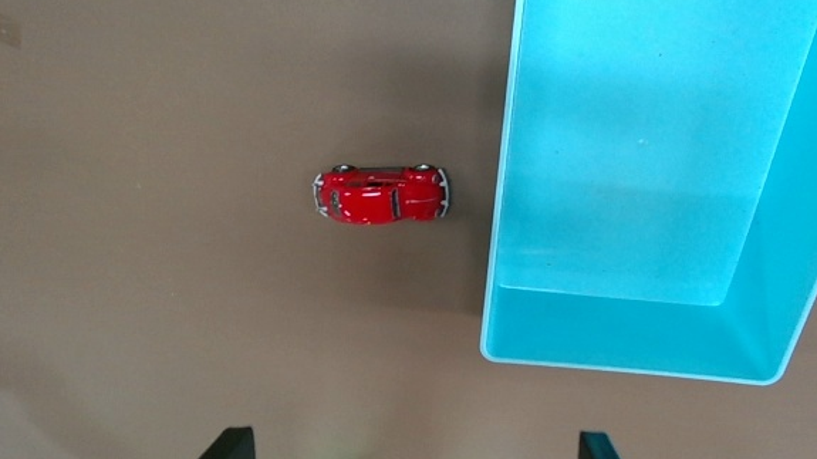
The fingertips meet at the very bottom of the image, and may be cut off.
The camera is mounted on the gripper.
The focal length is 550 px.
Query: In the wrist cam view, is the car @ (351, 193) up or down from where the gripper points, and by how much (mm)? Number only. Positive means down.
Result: -68
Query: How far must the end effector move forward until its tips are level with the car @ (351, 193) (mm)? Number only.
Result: 303
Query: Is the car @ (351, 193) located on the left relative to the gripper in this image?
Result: yes
